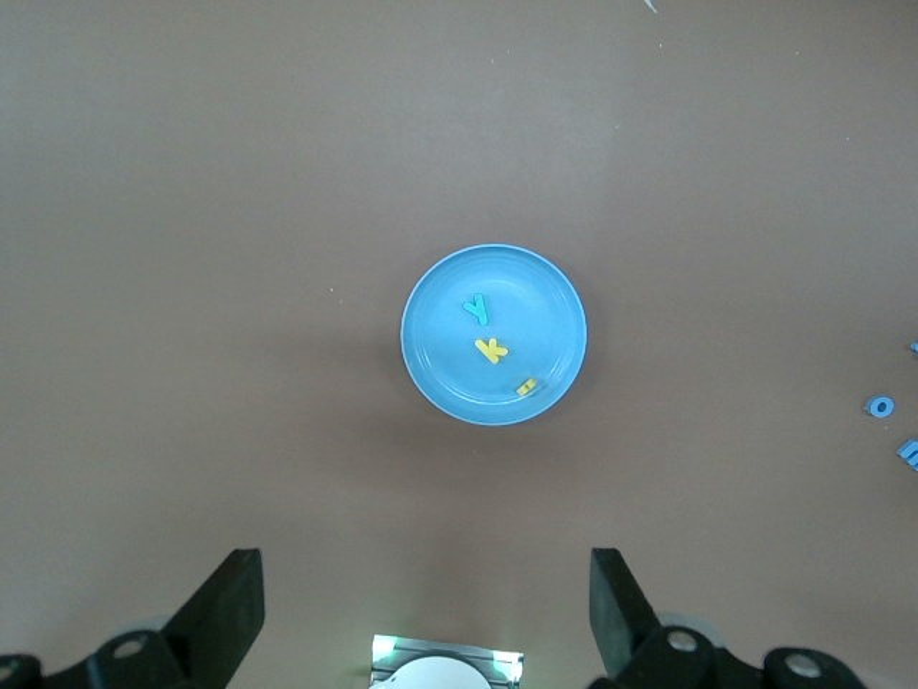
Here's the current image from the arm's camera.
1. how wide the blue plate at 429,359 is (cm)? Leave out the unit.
19.9
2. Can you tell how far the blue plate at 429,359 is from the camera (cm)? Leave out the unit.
61.4
